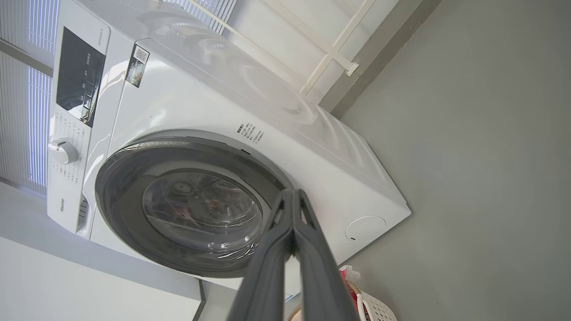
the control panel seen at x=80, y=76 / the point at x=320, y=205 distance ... 52.6 cm
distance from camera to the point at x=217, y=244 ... 61.3 cm
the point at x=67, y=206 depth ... 52.2 cm
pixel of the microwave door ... not visible
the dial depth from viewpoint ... 43.3 cm
